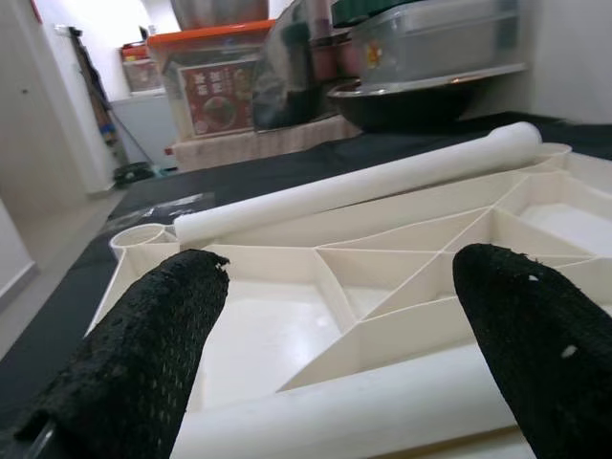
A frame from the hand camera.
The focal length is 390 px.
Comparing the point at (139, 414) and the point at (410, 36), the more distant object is the point at (410, 36).
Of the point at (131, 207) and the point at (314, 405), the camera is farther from the point at (131, 207).
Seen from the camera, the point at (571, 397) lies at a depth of 2.4 inches.
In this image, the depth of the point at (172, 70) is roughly 35.6 inches.
